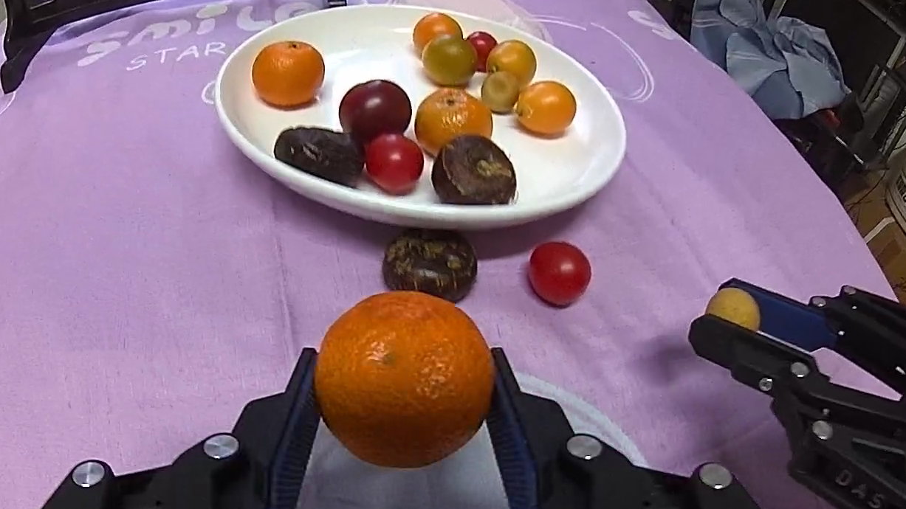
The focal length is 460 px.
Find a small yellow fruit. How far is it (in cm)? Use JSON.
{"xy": [733, 305], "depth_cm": 14.4}
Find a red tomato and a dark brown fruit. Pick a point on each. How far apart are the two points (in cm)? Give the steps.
Red tomato: at (557, 271), depth ≈ 20.0 cm
Dark brown fruit: at (430, 261), depth ≈ 19.6 cm
Offset across the image ≈ 5.9 cm
Depth offset = 20.0 - 19.6 = 0.4 cm
Distance = √(offset across the image² + depth offset²) = √(5.9² + 0.4²) = 5.9 cm
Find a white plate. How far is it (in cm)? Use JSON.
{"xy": [360, 41], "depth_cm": 33.0}
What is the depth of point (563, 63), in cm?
31.2
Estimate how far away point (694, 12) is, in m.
0.84
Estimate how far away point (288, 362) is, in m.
0.18
